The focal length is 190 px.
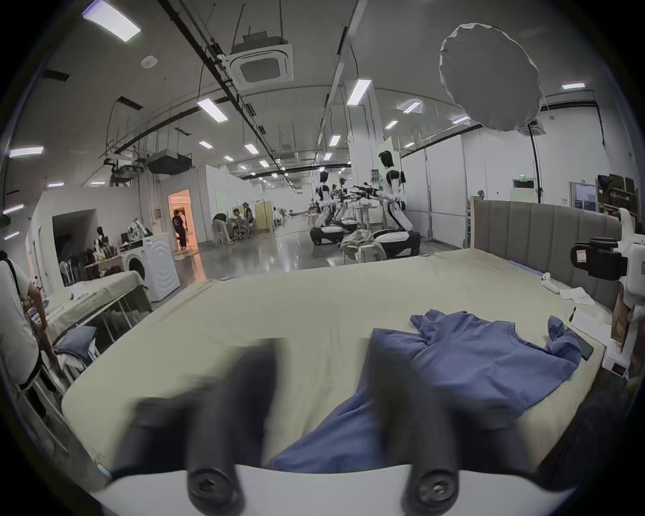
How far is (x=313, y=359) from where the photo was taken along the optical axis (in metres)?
0.418

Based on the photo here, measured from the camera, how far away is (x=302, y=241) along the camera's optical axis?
16.131 ft

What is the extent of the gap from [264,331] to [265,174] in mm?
8003

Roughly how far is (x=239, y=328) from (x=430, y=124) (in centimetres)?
1067.4

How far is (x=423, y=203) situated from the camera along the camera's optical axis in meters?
3.414

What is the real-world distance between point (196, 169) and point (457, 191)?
7.947m

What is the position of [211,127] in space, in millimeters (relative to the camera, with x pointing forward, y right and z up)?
(5746, -4591, 5393)

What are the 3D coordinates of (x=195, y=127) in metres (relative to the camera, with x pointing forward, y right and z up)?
(5.357, -5.161, 5.339)

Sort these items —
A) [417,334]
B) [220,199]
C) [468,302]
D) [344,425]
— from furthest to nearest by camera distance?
1. [220,199]
2. [468,302]
3. [417,334]
4. [344,425]

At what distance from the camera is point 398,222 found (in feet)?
8.797

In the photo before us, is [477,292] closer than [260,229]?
Yes

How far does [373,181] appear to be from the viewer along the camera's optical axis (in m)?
5.592

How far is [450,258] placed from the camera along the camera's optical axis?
1.007m

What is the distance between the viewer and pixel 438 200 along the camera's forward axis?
2922 millimetres

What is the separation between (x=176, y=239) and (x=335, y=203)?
6439 mm

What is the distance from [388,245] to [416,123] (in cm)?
844.4

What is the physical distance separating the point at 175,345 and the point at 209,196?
7283 mm

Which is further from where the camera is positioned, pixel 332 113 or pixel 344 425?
pixel 332 113

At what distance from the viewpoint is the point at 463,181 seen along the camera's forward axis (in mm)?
2161

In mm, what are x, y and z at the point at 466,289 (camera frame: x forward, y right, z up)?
(616, 569, -123)

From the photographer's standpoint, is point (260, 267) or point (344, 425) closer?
point (344, 425)

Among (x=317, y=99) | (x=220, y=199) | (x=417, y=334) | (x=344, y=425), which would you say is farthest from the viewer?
(x=220, y=199)

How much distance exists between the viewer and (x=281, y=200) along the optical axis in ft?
24.686
